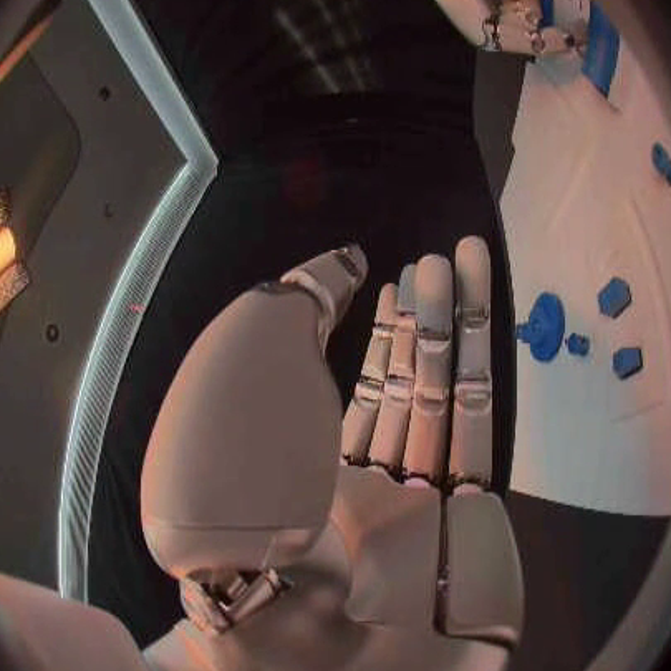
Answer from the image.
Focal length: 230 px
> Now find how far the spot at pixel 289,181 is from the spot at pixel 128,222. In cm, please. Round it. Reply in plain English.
The spot at pixel 128,222 and the spot at pixel 289,181 are 103 cm apart.
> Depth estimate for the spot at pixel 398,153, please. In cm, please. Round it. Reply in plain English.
The picture puts the spot at pixel 398,153 at a depth of 88 cm.
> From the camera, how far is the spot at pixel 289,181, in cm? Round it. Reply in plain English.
Measured from the camera, the spot at pixel 289,181 is 103 cm away.
